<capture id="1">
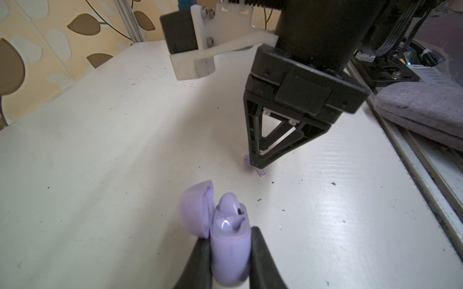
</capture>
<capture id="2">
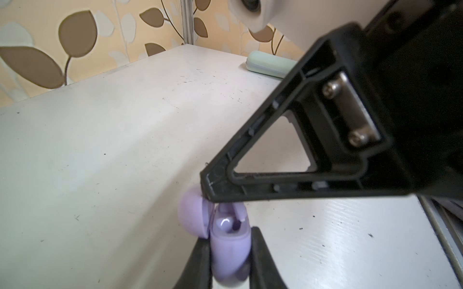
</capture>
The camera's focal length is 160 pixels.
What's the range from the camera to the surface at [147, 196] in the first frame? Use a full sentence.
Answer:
From the lens, the surface at [147, 196] in the first frame is about 196 millimetres away.
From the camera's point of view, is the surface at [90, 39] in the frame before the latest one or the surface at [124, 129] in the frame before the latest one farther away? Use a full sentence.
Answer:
Of the surface at [124, 129] in the frame before the latest one and the surface at [90, 39] in the frame before the latest one, the one sitting further away is the surface at [90, 39] in the frame before the latest one.
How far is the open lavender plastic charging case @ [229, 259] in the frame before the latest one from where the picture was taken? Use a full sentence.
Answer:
The estimated depth of the open lavender plastic charging case @ [229, 259] in the frame before the latest one from the camera is 71 millimetres.
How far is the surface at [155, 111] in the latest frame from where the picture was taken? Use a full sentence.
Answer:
The distance from the camera to the surface at [155, 111] in the latest frame is 335 millimetres.
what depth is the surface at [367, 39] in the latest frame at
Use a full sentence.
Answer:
The depth of the surface at [367, 39] in the latest frame is 62 millimetres.
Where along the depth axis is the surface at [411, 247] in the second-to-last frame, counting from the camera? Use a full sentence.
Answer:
The range from the camera to the surface at [411, 247] in the second-to-last frame is 134 millimetres.
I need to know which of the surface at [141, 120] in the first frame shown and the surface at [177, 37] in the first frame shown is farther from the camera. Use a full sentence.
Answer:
Between the surface at [141, 120] in the first frame shown and the surface at [177, 37] in the first frame shown, the object deeper in the scene is the surface at [141, 120] in the first frame shown.
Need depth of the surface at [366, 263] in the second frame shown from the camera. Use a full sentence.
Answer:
The surface at [366, 263] in the second frame shown lies at roughly 169 millimetres from the camera.
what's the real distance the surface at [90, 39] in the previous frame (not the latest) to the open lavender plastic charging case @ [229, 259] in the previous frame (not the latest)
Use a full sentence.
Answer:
Going straight from the surface at [90, 39] in the previous frame (not the latest) to the open lavender plastic charging case @ [229, 259] in the previous frame (not the latest) covers 754 millimetres.
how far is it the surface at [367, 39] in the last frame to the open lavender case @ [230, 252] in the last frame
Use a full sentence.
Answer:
The direct distance between the surface at [367, 39] in the last frame and the open lavender case @ [230, 252] in the last frame works out to 99 millimetres.
